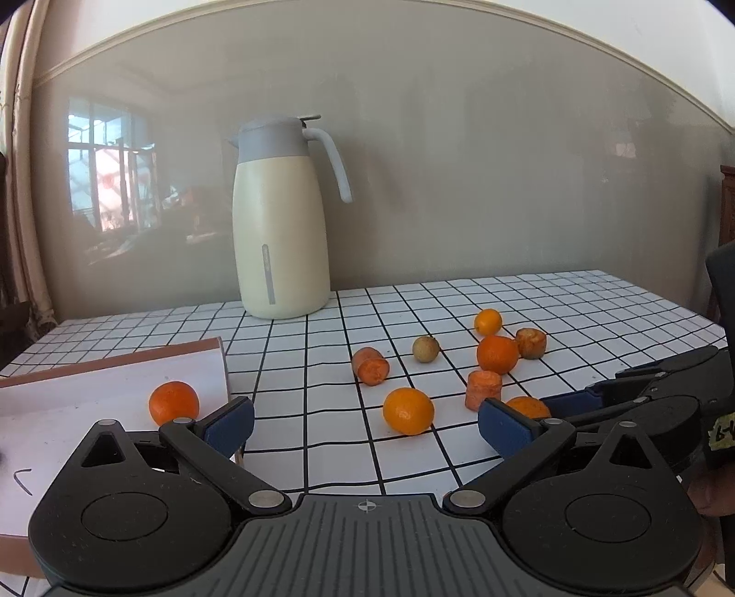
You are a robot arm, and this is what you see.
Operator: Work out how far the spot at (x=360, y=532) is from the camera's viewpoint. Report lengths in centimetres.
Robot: 5.2
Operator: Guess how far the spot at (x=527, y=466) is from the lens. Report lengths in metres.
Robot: 0.070
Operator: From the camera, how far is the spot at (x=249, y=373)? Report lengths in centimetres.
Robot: 32.9
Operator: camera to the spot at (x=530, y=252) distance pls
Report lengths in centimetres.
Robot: 61.9
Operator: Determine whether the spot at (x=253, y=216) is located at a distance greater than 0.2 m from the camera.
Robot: Yes.
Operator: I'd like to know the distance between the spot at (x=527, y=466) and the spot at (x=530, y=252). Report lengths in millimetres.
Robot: 640
